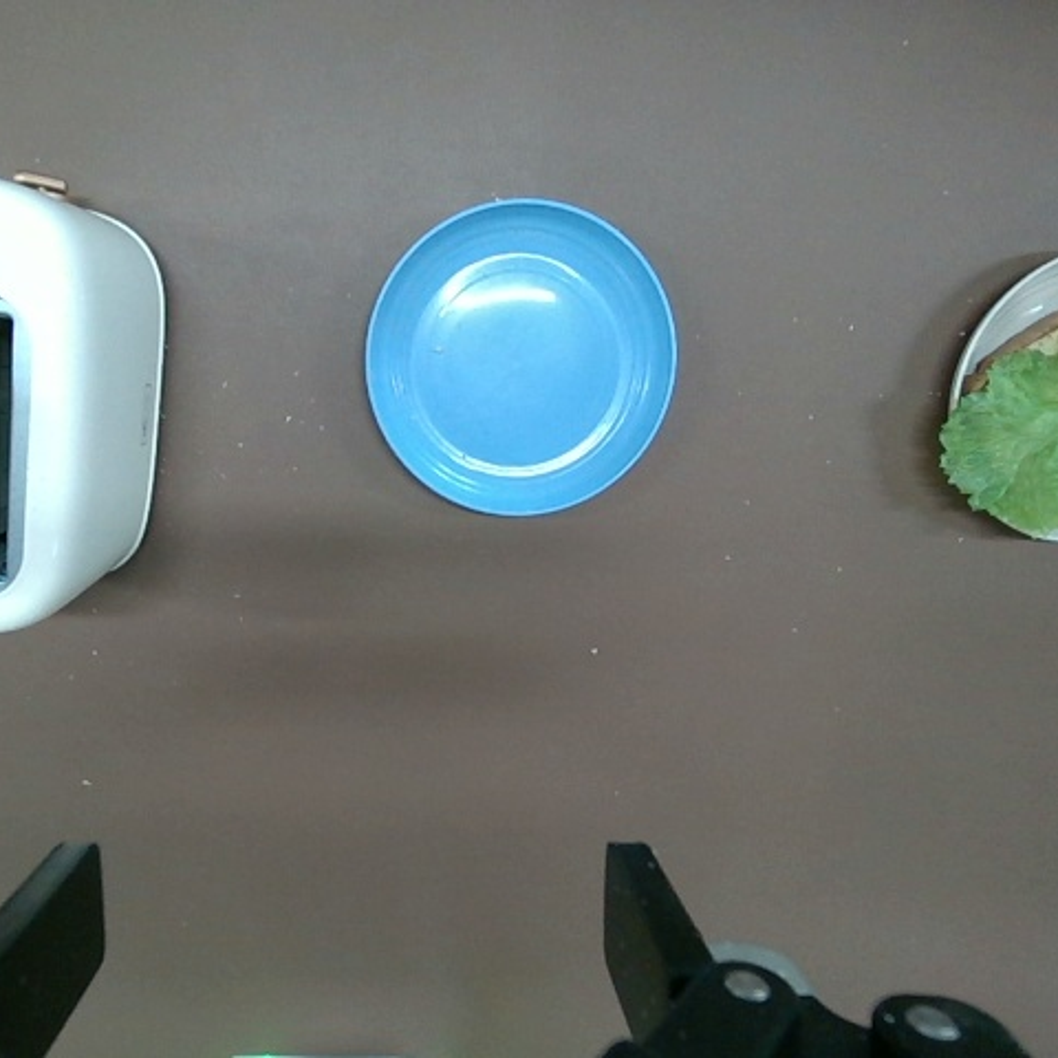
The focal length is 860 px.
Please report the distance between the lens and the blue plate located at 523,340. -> 556 millimetres
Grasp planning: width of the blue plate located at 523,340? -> 197 millimetres
